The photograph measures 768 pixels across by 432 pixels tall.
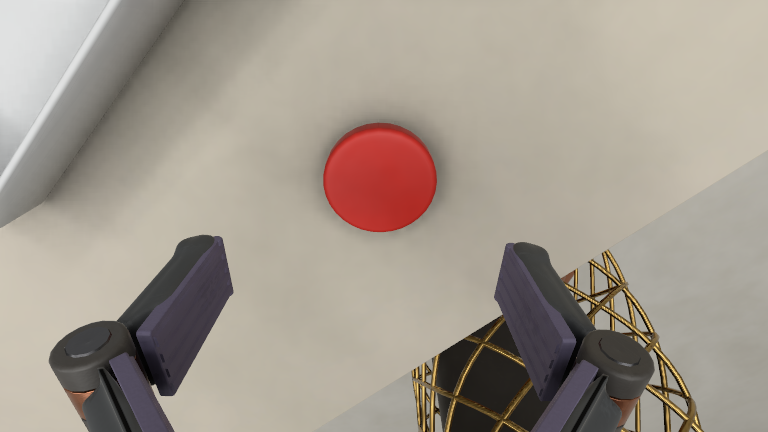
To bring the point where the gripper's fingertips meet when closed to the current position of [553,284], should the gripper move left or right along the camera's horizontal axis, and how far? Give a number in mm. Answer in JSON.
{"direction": "right", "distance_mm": 56}

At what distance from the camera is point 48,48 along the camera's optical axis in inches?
6.69

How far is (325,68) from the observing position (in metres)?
0.180

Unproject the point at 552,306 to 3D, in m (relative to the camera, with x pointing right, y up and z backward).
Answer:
(0.046, -0.025, -0.102)

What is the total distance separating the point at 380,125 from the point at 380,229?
0.057 meters

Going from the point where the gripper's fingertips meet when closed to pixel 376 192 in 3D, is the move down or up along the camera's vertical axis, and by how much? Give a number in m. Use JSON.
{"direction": "up", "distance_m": 0.030}

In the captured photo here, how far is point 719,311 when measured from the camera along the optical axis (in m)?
1.352

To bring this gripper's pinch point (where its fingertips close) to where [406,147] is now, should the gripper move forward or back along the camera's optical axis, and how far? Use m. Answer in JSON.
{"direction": "forward", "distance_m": 0.051}

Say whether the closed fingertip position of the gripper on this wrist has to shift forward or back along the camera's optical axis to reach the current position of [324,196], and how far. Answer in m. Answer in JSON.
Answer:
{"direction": "forward", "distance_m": 0.079}

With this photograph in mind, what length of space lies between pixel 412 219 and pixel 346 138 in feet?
0.186

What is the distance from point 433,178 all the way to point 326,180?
55 millimetres

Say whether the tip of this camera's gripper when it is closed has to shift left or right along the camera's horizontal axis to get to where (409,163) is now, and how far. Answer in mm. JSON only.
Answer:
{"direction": "right", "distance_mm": 20}

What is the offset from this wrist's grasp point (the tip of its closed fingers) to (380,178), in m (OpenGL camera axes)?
(0.005, 0.037, -0.059)

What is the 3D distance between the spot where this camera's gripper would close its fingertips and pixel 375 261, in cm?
10.3

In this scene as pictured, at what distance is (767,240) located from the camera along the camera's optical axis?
1.200 m

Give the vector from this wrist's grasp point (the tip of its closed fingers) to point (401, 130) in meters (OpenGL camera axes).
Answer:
(0.015, 0.060, -0.050)

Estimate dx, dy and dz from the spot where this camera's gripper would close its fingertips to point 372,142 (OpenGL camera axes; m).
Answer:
(0.001, 0.054, -0.049)

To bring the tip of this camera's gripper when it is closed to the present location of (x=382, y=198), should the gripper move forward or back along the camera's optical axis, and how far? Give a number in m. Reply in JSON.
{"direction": "forward", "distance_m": 0.064}

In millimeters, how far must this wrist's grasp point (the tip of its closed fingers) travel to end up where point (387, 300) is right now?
125

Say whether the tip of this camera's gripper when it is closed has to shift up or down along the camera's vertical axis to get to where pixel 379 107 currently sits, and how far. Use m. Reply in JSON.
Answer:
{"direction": "up", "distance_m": 0.073}
